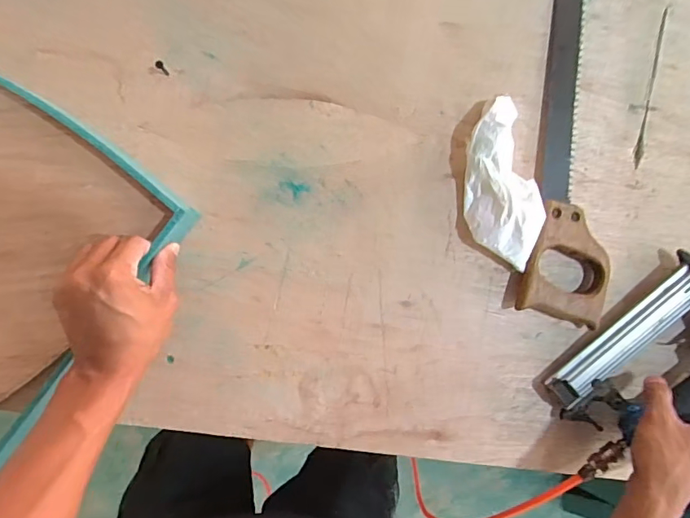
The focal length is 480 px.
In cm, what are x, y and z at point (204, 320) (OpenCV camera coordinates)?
(-14.1, 6.3, 49.9)

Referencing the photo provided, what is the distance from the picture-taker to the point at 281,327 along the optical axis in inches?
19.70

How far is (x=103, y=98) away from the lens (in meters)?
0.490

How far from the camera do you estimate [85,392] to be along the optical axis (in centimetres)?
37.8

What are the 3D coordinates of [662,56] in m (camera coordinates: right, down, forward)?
(0.331, -0.210, 0.486)

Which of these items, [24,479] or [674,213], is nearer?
[24,479]

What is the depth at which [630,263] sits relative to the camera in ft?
1.625

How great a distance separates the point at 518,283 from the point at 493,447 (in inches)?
6.96

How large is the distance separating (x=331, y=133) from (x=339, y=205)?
72mm

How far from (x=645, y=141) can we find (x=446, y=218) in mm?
226

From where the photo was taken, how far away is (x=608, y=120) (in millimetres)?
490

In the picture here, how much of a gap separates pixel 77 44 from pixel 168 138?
121mm

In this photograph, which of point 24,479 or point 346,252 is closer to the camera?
point 24,479

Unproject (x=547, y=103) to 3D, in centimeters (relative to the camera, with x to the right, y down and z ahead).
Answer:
(21.0, -16.0, 49.0)

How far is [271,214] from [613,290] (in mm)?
367

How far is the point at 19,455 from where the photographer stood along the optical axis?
0.342m

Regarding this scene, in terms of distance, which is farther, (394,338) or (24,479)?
(394,338)

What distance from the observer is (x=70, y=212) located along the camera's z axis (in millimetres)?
477

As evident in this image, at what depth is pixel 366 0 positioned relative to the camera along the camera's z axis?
19.29 inches

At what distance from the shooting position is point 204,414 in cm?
50.7

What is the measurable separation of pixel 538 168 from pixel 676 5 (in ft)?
0.731
